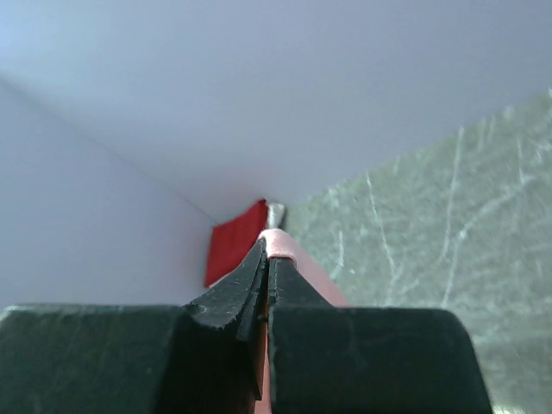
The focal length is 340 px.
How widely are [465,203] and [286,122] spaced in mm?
427

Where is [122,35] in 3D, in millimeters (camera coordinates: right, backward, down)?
(-336, -704, -355)

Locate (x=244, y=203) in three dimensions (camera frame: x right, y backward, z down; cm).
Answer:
(-12.5, -109.7, -0.6)

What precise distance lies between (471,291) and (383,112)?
0.413m

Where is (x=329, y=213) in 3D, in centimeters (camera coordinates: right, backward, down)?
(12.1, -89.5, 2.2)

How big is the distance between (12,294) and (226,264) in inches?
19.40

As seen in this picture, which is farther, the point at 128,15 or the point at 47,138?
the point at 47,138

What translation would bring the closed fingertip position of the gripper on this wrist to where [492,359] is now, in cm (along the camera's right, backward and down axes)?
(29.8, -31.7, 19.6)

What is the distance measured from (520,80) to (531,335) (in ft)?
1.553

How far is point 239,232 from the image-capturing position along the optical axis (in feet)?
3.355

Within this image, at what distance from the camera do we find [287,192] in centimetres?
101.6

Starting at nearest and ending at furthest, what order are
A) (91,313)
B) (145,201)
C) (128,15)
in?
(91,313), (128,15), (145,201)

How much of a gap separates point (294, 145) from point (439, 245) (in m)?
0.423

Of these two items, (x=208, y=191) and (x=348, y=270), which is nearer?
(x=348, y=270)

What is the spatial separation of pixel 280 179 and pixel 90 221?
0.527m

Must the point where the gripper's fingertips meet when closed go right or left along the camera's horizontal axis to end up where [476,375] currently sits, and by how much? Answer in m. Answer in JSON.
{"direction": "right", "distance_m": 0.023}

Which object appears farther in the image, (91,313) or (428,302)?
(428,302)

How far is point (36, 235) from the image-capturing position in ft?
2.606

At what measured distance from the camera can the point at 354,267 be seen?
0.733 m

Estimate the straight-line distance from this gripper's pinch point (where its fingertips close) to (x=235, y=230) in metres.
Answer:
0.917

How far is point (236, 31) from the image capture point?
0.658 meters

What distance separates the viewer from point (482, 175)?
0.637 m

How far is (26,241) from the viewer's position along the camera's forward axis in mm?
777

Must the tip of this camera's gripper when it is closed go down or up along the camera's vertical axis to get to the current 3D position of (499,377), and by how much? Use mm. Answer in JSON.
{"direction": "down", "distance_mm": 213}

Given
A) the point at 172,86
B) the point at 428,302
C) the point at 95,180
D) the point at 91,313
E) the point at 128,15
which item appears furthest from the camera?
the point at 95,180

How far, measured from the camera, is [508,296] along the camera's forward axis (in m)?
0.496

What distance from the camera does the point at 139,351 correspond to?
0.101ft
